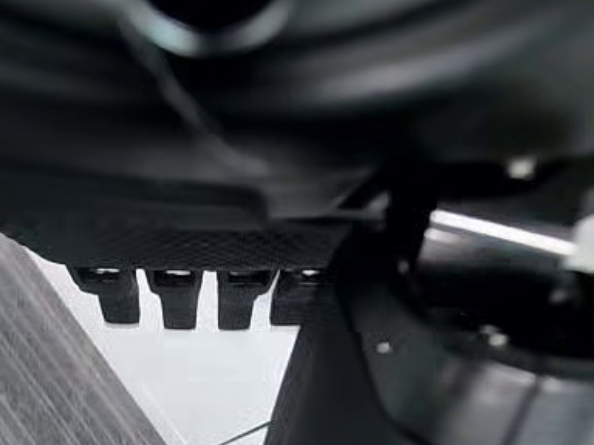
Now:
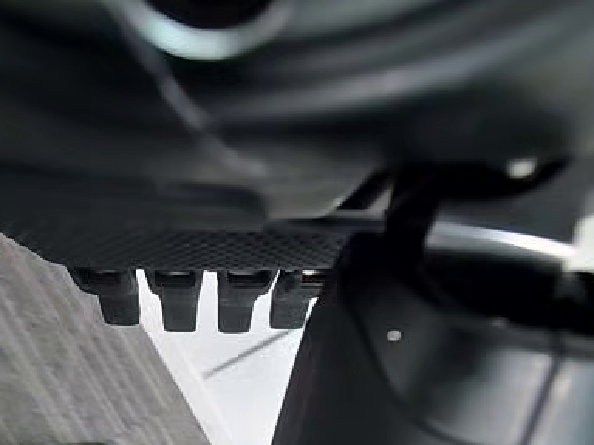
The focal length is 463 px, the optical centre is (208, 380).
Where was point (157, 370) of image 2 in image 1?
out of view
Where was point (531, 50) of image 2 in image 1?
on the gripper
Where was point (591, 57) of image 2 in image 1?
on the gripper
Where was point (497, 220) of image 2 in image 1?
moved
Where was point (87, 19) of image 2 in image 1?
on the gripper
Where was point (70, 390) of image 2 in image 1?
out of view
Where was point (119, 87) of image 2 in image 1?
on the gripper
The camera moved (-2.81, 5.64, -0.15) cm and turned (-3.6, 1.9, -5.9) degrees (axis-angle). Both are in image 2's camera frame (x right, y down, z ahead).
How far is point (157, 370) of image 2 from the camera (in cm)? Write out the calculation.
Match in image 1: out of view, so can't triangulate
Depth by eye ≈ 63.4 cm
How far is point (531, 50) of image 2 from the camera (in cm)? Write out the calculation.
Match in image 1: it moves with the camera, so can't triangulate
Depth by eye ≈ 3.9 cm
